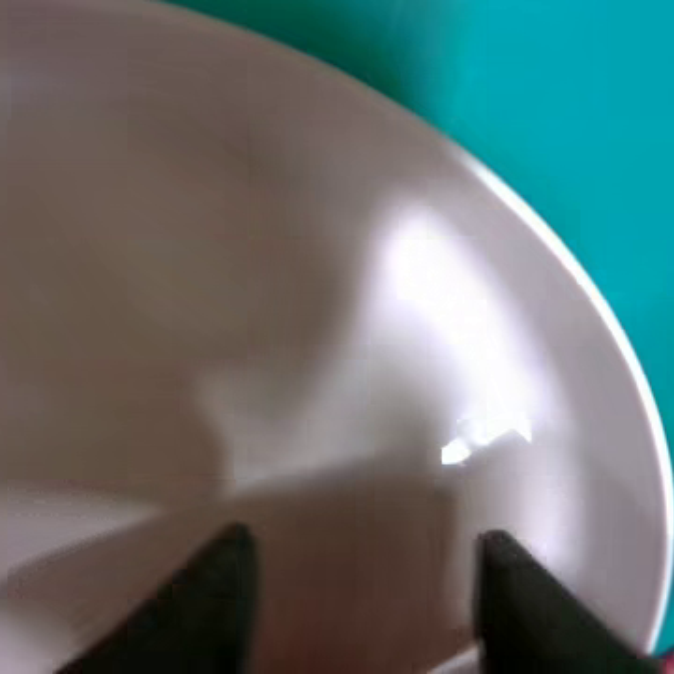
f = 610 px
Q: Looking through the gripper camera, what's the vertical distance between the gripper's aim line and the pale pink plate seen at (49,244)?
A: up by 0.048m
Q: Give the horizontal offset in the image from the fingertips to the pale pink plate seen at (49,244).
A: left by 0.042m
